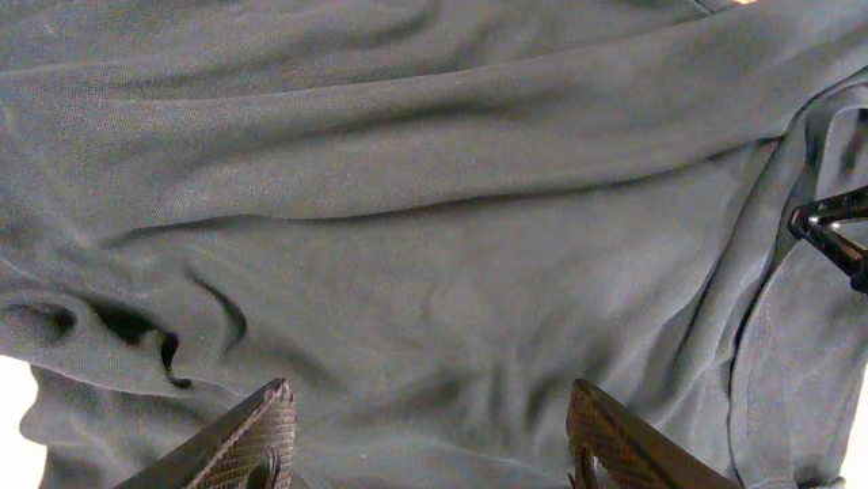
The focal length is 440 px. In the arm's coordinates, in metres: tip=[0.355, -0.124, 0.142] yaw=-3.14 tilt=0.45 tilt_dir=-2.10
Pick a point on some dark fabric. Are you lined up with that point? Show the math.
Dark fabric: pixel (423, 205)
Going straight down, the gripper lands at: (367, 285)
Offset right in the picture ≈ 0.031 m
Offset up in the picture ≈ 0.044 m
Picture right, in the arm's axes = (cos(yaw), sin(yaw)) = (cos(-3.14), sin(-3.14)) = (-1.000, -0.002)
Picture up, in the arm's axes = (-sin(yaw), cos(yaw)) = (0.002, -1.000)
Move = offset right × picture right + offset up × picture up = 0.031 × (-1.000, -0.002) + 0.044 × (0.002, -1.000) = (-0.031, -0.044) m
New position = tip + move = (0.355, -0.124) + (-0.031, -0.044) = (0.324, -0.168) m
Distance to move = √((-0.031)² + (-0.044)²) = 0.054 m
Lined up (within 0.02 m)? 0.054 ≥ 0.02, so no
